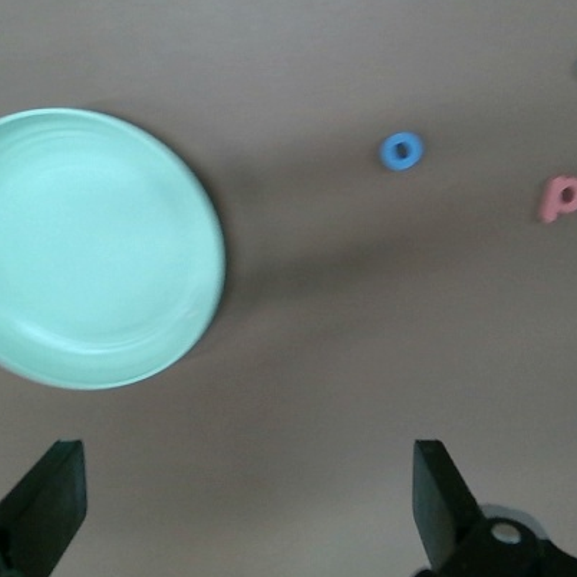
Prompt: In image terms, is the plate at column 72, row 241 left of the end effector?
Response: Yes

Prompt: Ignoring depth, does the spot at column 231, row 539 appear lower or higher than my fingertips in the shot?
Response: The spot at column 231, row 539 is lower in the shot.

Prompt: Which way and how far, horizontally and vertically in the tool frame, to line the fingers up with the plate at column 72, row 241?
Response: It's 140mm to the left and 42mm up in the gripper's frame.

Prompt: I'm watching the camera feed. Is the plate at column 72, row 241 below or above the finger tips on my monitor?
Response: The plate at column 72, row 241 appears above the finger tips in the photo.

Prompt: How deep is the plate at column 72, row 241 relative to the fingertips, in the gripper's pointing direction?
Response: Still 230mm.

